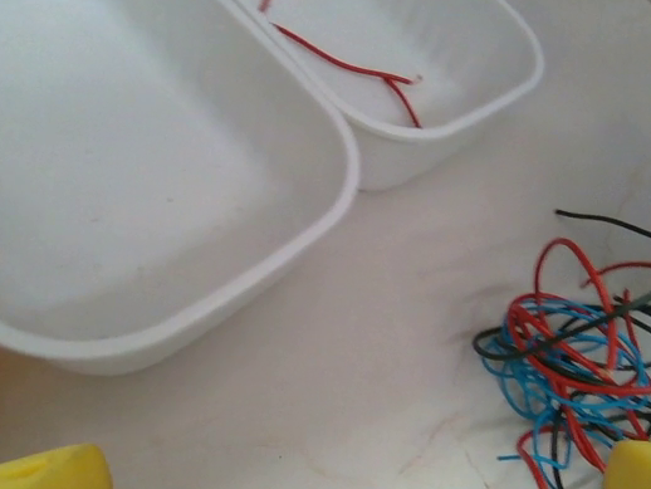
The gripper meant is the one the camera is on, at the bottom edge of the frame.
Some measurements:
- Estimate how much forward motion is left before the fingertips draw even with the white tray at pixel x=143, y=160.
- 19 cm
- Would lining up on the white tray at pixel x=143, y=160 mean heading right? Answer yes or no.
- no
